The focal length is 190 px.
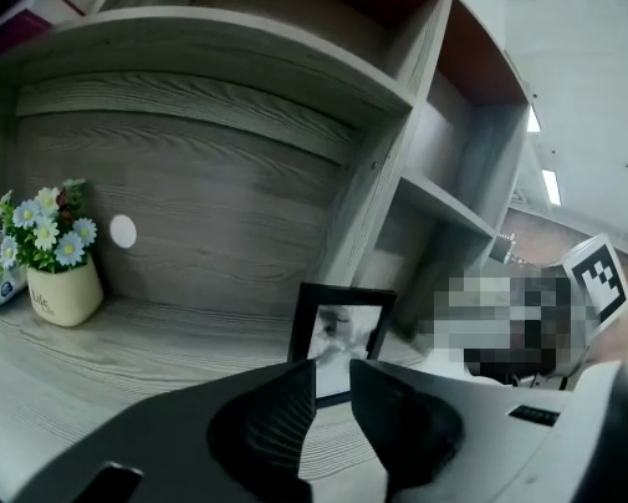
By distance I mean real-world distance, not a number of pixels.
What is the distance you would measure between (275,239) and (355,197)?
137 mm

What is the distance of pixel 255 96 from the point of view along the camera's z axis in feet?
0.643

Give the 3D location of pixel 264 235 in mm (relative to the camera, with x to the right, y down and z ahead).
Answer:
(-75, -24, 280)

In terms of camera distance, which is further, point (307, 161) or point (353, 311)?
point (307, 161)

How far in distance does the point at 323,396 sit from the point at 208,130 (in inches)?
14.31

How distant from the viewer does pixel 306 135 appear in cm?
23.2

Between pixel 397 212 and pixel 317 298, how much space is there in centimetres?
25.0

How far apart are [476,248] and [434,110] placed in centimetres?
27.1

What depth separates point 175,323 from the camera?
246mm

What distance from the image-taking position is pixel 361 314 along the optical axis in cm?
18.5

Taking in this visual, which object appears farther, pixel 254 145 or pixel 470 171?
pixel 470 171

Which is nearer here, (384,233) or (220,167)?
(220,167)

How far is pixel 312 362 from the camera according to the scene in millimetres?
97

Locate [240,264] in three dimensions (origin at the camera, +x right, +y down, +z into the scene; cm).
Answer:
(-11.4, 1.9, 28.5)

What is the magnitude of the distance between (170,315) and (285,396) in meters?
0.283

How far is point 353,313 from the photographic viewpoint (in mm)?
181

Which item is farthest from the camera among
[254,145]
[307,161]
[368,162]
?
[307,161]

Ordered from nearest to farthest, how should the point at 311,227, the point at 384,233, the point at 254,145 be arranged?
the point at 254,145 < the point at 311,227 < the point at 384,233

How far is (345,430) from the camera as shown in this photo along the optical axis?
0.162 m

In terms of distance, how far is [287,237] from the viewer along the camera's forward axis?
0.290 m

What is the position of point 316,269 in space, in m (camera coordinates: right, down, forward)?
(0.004, 0.029, 0.295)

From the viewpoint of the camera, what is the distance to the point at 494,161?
24.6cm

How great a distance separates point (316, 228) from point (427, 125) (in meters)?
0.279
